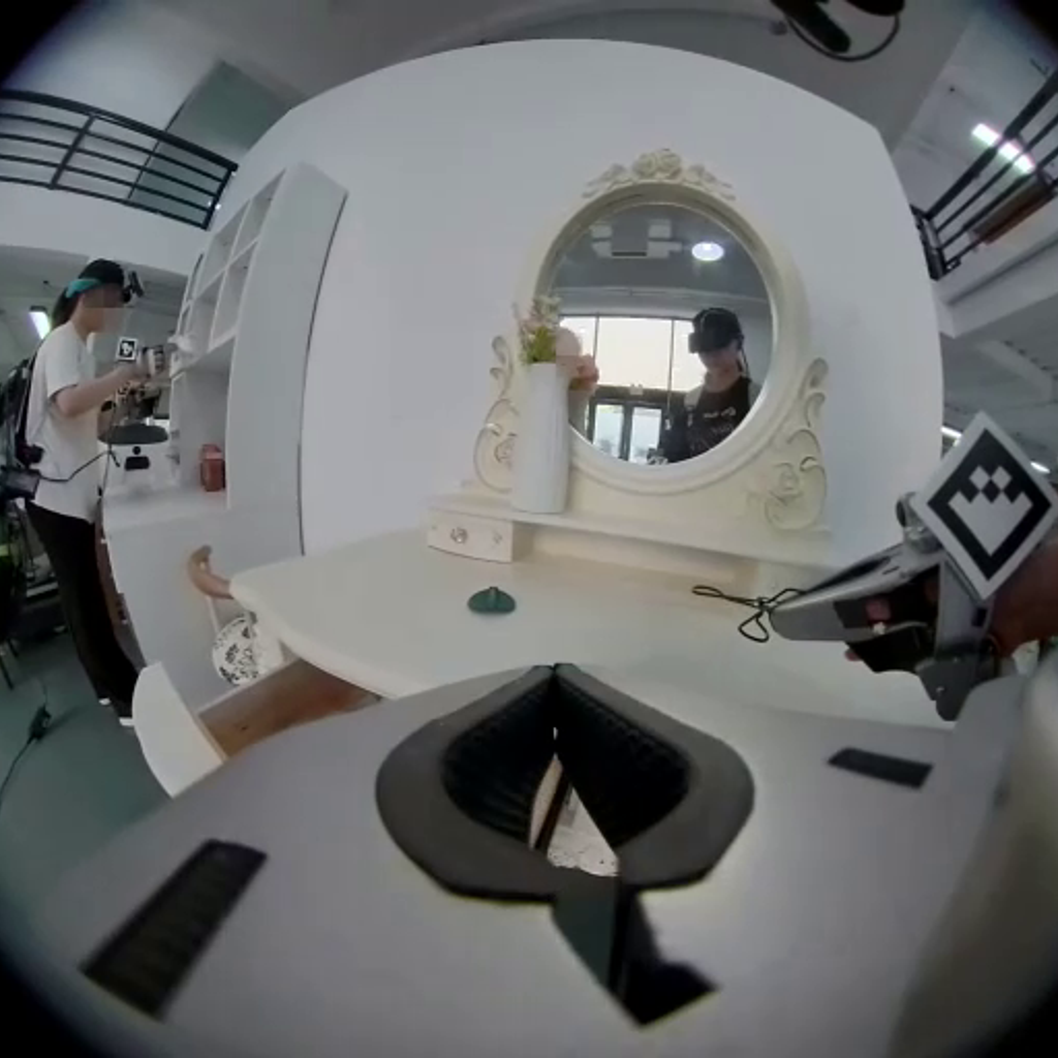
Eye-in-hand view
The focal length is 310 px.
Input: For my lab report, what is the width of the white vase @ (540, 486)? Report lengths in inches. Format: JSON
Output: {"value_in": 3.3}
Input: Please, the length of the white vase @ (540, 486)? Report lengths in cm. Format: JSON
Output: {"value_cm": 23.7}
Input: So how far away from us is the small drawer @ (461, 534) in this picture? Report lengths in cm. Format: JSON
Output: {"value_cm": 51.8}
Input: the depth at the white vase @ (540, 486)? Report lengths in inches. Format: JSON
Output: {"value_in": 19.3}
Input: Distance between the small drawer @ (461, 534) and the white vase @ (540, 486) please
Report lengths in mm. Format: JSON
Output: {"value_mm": 157}
